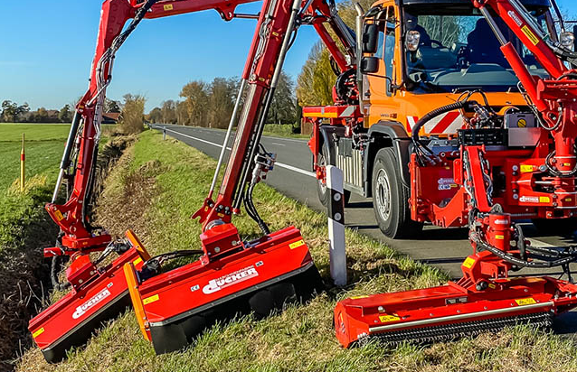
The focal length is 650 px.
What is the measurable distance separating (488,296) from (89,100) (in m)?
3.87

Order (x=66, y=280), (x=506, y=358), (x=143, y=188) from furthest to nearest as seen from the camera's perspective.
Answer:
(x=143, y=188)
(x=66, y=280)
(x=506, y=358)

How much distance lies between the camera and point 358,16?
300 inches

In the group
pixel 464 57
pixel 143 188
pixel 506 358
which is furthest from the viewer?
pixel 143 188

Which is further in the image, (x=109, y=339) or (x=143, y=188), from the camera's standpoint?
(x=143, y=188)

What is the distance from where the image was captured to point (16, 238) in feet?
34.4

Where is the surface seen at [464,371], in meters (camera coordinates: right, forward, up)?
(1.00, 3.77, -1.05)

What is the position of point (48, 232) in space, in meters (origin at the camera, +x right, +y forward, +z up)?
(-4.33, 12.12, -0.82)

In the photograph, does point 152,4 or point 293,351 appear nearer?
point 293,351

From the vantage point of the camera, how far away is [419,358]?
397cm

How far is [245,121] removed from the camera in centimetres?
552

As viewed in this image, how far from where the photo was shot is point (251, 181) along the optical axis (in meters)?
5.73

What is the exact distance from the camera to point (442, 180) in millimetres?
6515

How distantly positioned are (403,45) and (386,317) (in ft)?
13.1

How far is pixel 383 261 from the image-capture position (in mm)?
6018

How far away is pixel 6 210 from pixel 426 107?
897 centimetres

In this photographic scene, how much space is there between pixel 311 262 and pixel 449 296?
128 centimetres

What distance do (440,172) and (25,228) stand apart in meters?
7.69

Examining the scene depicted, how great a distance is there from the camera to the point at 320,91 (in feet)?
115

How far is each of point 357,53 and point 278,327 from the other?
451cm

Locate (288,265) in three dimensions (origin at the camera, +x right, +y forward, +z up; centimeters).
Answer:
(0, 508, -60)

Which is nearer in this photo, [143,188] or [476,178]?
[476,178]

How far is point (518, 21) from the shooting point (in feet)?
19.8
